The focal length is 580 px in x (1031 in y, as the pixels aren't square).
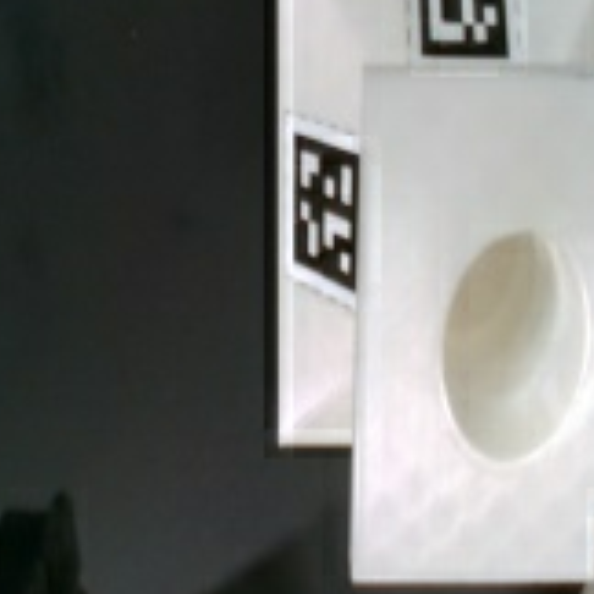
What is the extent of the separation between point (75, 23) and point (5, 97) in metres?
0.023

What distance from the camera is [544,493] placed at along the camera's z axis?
11.2 cm

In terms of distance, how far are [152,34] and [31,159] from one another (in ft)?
0.130

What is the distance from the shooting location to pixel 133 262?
0.167m

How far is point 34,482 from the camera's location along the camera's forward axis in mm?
182

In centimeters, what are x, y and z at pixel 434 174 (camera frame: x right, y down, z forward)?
(2.4, -1.2, 9.9)

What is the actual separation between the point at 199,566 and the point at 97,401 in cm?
4.4

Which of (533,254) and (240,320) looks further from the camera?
(240,320)

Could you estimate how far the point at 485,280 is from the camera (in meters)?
0.130

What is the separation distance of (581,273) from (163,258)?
11.0 cm

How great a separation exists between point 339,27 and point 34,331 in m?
0.102

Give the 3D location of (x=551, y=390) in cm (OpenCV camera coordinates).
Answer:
(4.9, 1.0, 11.3)

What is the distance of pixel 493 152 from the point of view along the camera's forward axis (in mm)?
98

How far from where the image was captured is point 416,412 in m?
0.108

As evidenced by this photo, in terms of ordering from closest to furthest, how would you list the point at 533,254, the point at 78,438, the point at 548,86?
1. the point at 548,86
2. the point at 533,254
3. the point at 78,438

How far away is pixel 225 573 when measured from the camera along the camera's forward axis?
190 millimetres

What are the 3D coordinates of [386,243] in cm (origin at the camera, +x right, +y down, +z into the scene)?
(1.6, -0.5, 10.1)

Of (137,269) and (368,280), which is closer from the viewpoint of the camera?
(368,280)

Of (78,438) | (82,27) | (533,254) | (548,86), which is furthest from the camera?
(78,438)

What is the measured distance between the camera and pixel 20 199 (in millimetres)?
163

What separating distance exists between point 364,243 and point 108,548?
122mm

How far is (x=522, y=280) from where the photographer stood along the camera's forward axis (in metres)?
0.124

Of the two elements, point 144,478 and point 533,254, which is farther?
point 144,478
